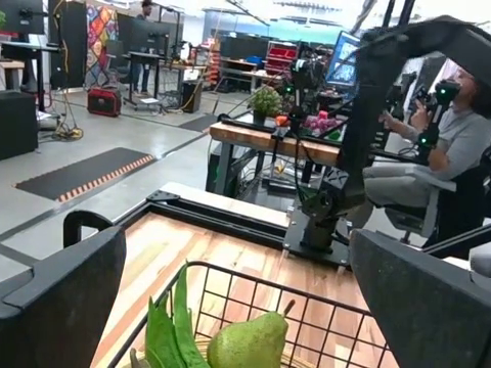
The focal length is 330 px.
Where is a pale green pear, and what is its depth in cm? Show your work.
Location: (249, 340)
Edge pixels: (211, 339), (285, 339)
Apparent size = 285 - 211 = 74 px
Actual size: about 7.8 cm
Depth = focal length * actual size / apparent size = 330 * 7.8 / 74 = 34.8 cm
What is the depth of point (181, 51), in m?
5.231
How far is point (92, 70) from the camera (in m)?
5.285
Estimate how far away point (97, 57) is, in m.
5.202
